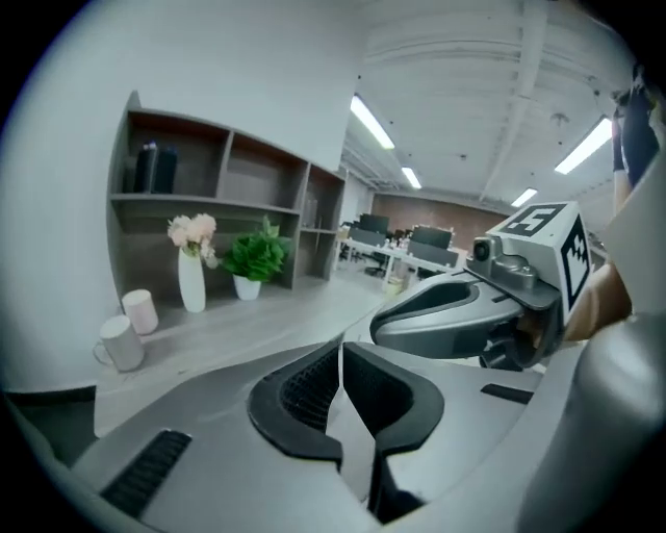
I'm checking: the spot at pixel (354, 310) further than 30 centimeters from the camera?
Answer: Yes.
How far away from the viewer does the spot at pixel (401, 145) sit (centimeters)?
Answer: 256.7 centimeters.
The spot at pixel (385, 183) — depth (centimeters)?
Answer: 467.2 centimeters.
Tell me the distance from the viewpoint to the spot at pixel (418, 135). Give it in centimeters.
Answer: 208.2 centimeters.
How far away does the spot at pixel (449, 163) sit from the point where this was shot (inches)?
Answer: 102.1 inches.
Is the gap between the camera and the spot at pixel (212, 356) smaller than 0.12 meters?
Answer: No.
